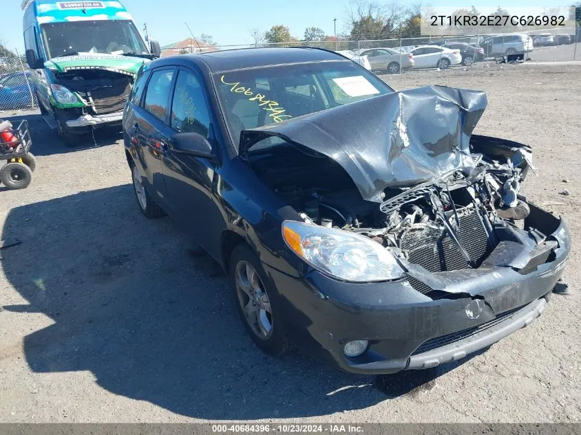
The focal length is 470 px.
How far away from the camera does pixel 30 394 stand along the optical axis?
3.10m

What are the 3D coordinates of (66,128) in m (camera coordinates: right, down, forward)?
(-4.82, -1.91, 10.20)

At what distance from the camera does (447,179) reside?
10.6 ft

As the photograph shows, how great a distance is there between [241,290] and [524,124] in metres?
8.12

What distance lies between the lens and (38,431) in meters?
2.79

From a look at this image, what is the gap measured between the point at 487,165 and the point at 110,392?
310 cm

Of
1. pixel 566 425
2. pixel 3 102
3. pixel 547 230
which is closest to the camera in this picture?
pixel 566 425

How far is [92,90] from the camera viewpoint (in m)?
10.1

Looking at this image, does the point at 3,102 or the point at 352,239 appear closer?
the point at 352,239

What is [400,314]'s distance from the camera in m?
2.43

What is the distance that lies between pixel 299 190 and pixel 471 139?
1909 millimetres

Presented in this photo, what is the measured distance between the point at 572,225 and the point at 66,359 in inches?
186

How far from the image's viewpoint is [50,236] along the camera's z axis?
18.6ft

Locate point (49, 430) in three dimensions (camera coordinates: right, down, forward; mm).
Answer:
(-1421, 1257, 2790)

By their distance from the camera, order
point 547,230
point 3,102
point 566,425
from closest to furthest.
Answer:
point 566,425, point 547,230, point 3,102

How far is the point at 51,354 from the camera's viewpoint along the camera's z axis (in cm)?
349

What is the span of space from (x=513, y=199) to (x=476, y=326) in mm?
1180

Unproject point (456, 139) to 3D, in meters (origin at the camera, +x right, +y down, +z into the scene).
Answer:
(1.24, -0.59, 3.55)

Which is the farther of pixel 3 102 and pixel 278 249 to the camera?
pixel 3 102

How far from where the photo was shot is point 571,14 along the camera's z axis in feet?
129

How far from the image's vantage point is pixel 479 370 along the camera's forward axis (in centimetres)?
297

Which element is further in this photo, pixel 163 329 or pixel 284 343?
pixel 163 329

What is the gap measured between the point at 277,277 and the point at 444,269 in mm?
1015
